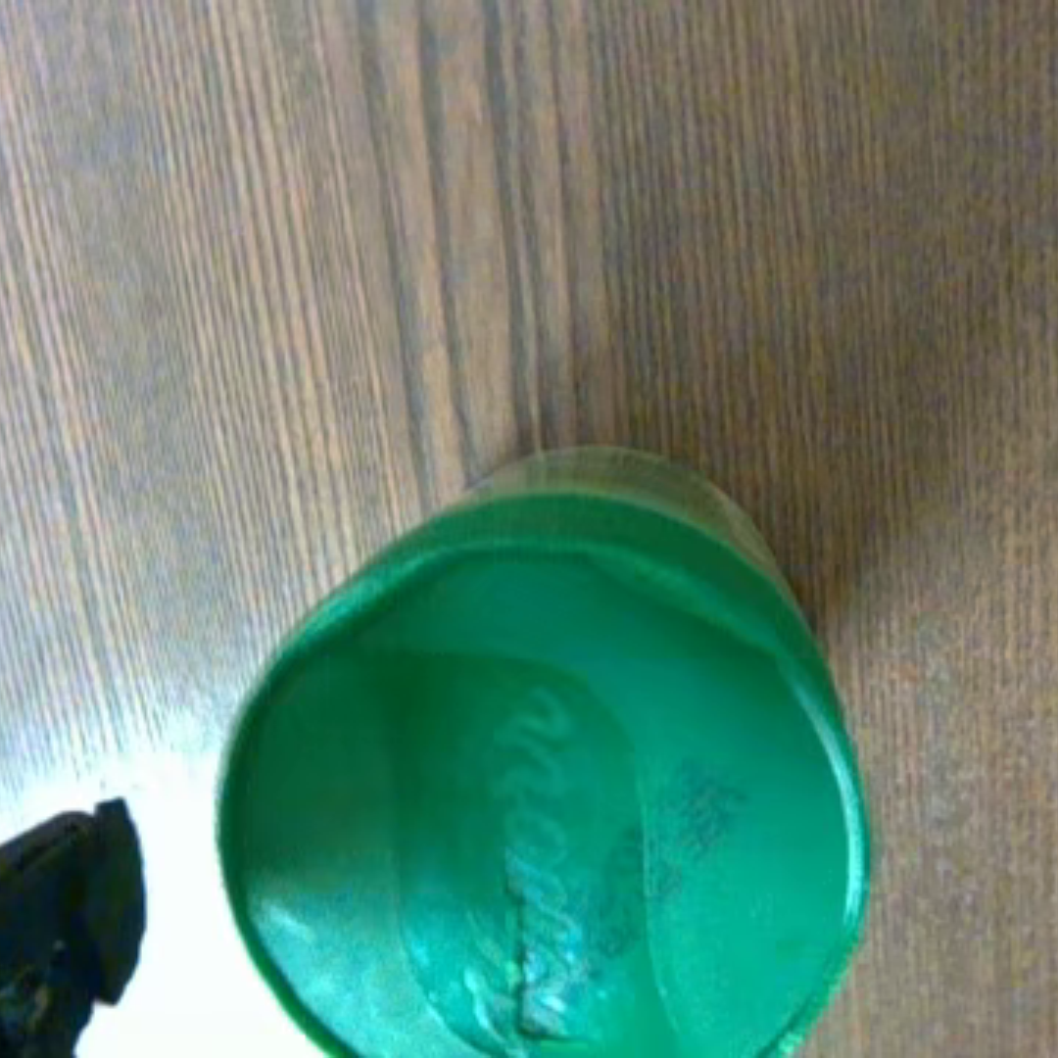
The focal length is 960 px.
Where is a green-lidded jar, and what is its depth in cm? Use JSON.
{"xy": [545, 824], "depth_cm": 9.5}
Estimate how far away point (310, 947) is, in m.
0.099
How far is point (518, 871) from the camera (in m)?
0.096
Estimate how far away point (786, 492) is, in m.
0.170
